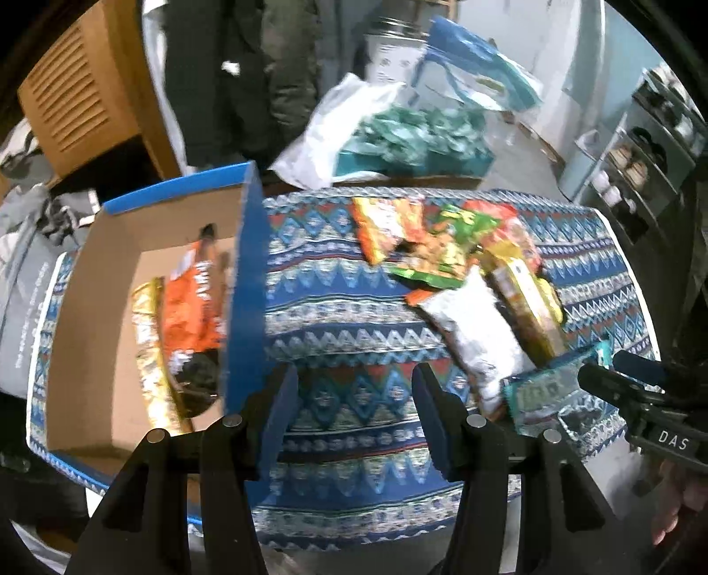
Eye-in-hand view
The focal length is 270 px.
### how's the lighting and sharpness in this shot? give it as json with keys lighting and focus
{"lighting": "indoor, fairly bright on the table with darker edges", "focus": "a bit soft, small print is hard to read"}

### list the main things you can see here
there's an open cardboard box, a bunch of shiny packets, a patterned tablecloth, black grippers, hanging clothes, plastic bags and a shoe rack.

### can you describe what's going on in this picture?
a black two-part gripper is reaching over a table covered with a patterned cloth. an open cardboard box on the left already holds a couple of packets, and a pile of colourful packets lies on the right. behind the table there are hanging clothes, plastic bags and a rack of shoes.

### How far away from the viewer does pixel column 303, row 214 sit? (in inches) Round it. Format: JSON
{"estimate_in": 13}

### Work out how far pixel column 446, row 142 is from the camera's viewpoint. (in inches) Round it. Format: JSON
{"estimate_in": 16}

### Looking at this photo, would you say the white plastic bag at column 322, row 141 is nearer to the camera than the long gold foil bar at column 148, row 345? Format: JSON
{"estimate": false}

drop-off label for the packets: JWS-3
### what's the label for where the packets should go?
JWS-3

